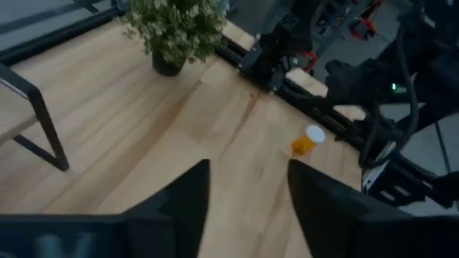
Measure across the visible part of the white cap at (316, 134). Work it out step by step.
Real size ≈ 4.6 cm
Endpoints: (308, 126), (323, 141)
Size in pixels = √((323 − 308)² + (141 − 126)²) = 21 px
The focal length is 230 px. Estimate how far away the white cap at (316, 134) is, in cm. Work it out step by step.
Depth = focal length × real size / size in pixels = 230 × 4.6 / 21 = 50.4 cm
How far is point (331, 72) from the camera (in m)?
0.43
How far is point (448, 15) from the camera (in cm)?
28.3
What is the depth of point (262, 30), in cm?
249.4
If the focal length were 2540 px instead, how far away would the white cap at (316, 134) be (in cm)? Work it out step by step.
Depth = focal length × real size / size in pixels = 2540 × 4.6 / 21 = 556.4 cm
